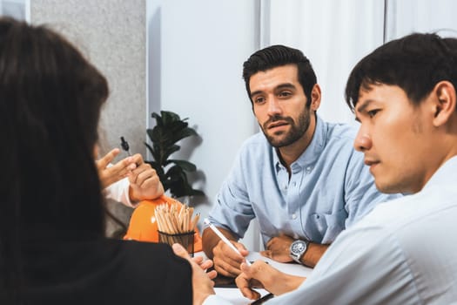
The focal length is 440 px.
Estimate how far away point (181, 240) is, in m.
1.265
